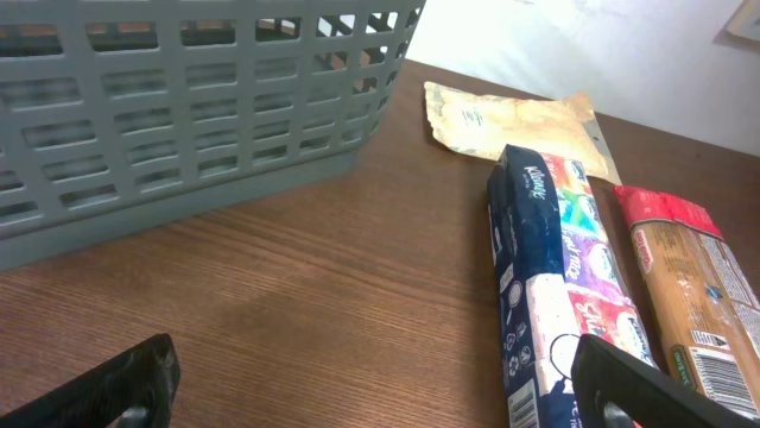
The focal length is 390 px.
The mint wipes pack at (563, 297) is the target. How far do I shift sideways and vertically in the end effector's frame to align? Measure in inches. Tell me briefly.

Move the gripper 4.4 inches right and 2.8 inches down.

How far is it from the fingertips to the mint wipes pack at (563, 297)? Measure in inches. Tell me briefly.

It's 6.9 inches.

